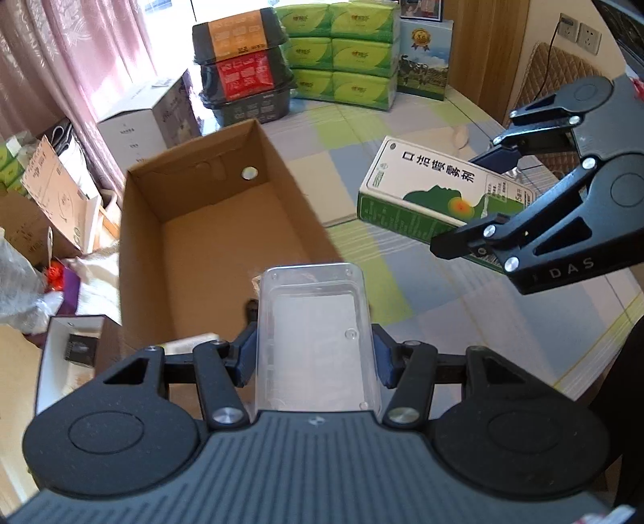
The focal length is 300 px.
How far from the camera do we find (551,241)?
0.305ft

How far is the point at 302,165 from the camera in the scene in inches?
20.49

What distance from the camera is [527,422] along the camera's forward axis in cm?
4.8

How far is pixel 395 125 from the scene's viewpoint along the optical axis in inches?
22.71

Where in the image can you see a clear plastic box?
(315,330)

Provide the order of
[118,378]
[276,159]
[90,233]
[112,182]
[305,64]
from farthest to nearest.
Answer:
[112,182] → [90,233] → [305,64] → [276,159] → [118,378]

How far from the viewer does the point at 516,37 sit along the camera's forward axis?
0.671m

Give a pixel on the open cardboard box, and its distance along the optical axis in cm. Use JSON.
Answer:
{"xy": [225, 246], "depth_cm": 43.0}

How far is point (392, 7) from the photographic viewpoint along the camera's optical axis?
0.410 meters

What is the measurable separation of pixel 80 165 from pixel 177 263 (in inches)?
47.10

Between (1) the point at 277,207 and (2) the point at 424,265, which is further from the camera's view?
(1) the point at 277,207

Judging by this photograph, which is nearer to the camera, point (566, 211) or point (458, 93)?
point (566, 211)

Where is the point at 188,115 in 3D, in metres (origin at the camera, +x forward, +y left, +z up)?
(0.491, 0.245, 0.267)

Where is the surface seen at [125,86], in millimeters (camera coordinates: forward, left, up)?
(1064, 922, 816)

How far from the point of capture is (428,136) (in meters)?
0.552

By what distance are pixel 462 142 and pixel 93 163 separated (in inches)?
64.86

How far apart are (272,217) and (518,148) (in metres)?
0.362

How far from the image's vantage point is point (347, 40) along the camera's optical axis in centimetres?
49.9

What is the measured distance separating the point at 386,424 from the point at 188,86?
2.174ft
